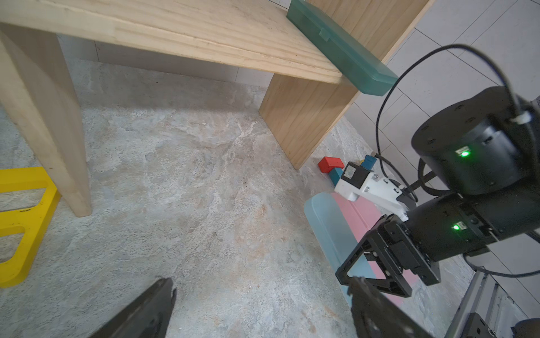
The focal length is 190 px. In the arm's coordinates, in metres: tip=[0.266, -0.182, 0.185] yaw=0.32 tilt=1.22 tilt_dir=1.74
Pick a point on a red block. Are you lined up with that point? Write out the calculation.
Red block: pixel (329, 163)
Going straight down, the gripper lands at: (202, 325)
Gap right in the picture ≈ 0.245 m
Gap up in the picture ≈ 0.312 m
Picture right, in the arm's axes = (cos(yaw), sin(yaw)) = (cos(0.32), sin(0.32)) = (0.949, 0.315)
Picture up, in the arm's axes = (-sin(yaw), cos(yaw)) = (-0.315, 0.949)
Move = gap right × picture right + gap up × picture up = 0.245 × (0.949, 0.315) + 0.312 × (-0.315, 0.949) = (0.134, 0.373) m
Goal = tip + move = (0.266, -0.182) + (0.134, 0.373) = (0.400, 0.191) m
Distance to move = √(0.134² + 0.373²) = 0.396 m
Lined up (within 0.02 m)? 0.396 ≥ 0.02, so no
